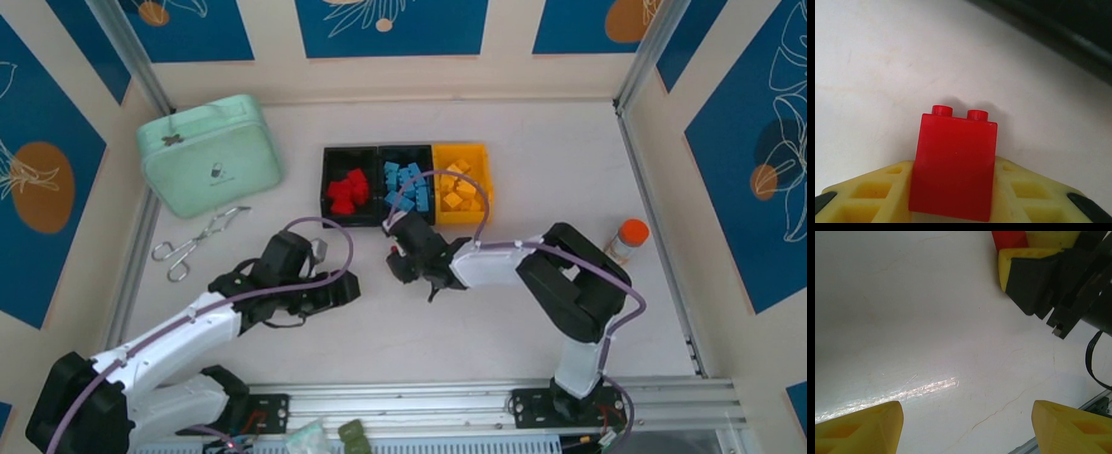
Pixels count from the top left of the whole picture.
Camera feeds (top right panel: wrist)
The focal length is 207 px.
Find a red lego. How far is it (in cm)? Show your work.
Pixel: (954, 159)
Edge pixels: (915, 157), (993, 167)
Size in the image = √((993 - 915)² + (167 - 157)²) = 79 px
Actual size ≈ 3.1 cm
Distance = focal length × actual size / size in the image = 207 × 3.1 / 79 = 8.1 cm
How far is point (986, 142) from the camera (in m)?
0.081
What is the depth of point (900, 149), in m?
0.098
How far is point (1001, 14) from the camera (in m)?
0.081
